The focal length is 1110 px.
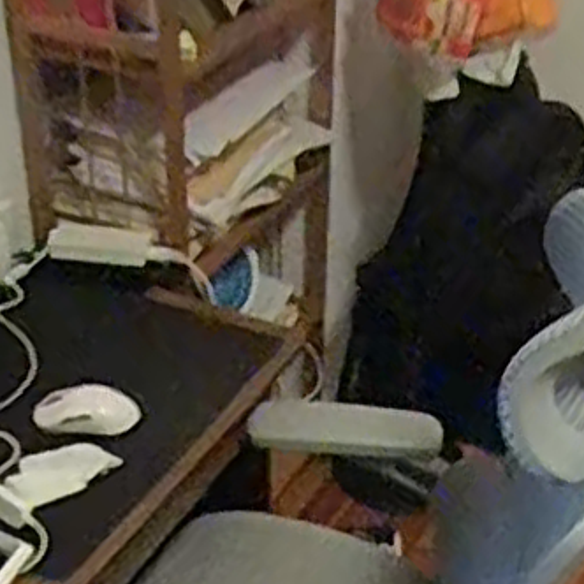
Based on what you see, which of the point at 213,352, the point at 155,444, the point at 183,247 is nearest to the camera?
the point at 155,444

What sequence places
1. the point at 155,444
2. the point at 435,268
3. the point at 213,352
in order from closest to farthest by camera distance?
1. the point at 155,444
2. the point at 213,352
3. the point at 435,268

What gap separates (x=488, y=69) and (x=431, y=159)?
0.188m

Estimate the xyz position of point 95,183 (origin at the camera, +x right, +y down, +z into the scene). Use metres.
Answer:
(-0.263, -0.144, 1.549)

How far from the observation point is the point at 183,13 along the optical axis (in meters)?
1.459

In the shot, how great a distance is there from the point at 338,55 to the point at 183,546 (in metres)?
0.855

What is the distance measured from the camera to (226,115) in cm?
160.5

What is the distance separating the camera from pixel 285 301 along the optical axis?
2.015 m

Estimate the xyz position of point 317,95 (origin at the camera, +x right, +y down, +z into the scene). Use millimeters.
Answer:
(43, -313, 1809)

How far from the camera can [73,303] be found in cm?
144.1

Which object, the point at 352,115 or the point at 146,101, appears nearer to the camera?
the point at 146,101

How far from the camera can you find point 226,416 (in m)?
1.324

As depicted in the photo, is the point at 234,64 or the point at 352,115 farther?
the point at 352,115

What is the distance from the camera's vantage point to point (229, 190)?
1609 mm

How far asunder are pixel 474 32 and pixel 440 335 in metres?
0.533

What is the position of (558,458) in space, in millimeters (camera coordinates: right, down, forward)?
(214, 133, 867)

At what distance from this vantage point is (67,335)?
1.399m

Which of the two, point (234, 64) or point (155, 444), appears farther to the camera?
point (234, 64)

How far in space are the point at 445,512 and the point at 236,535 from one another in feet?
0.915

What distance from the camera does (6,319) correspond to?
1.377 meters

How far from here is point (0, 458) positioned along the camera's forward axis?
124.1 centimetres

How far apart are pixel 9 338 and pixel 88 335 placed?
0.094 meters

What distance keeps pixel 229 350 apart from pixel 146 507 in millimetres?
286
